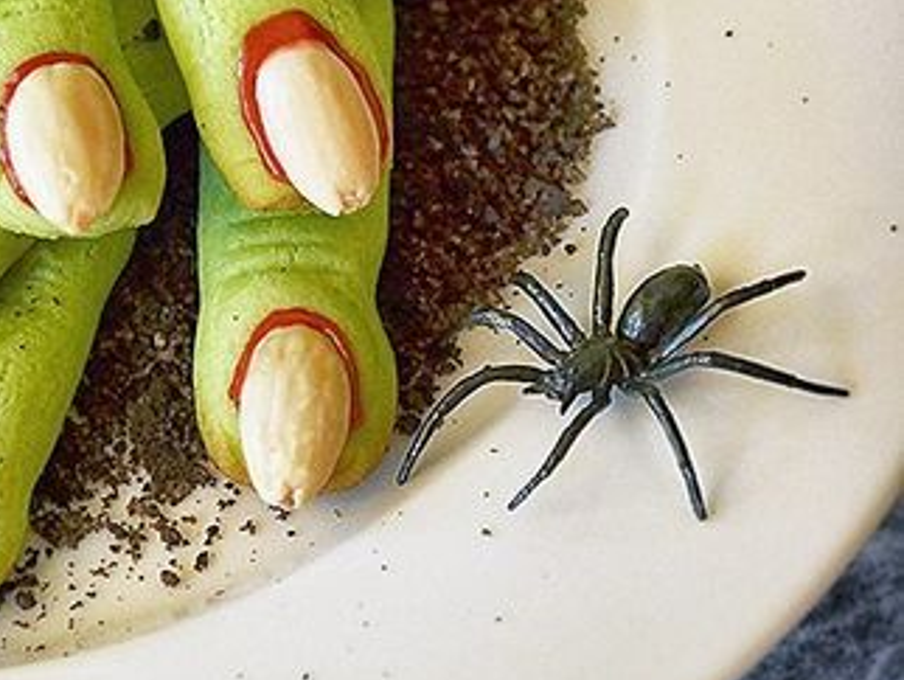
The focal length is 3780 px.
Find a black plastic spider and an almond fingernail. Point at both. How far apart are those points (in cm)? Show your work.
Black plastic spider: pixel (616, 358), depth: about 42.6 cm
Almond fingernail: pixel (293, 414), depth: about 41.4 cm
Difference across the image: about 3.7 cm
Depth difference = 42.6 - 41.4 = 1.2 cm
Total distance = sqrt(difference across the image^2 + depth difference^2) = sqrt(3.7^2 + 1.2^2) = 3.9 cm
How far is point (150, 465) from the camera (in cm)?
43.5
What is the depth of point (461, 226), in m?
0.45
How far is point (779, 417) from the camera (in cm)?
42.8
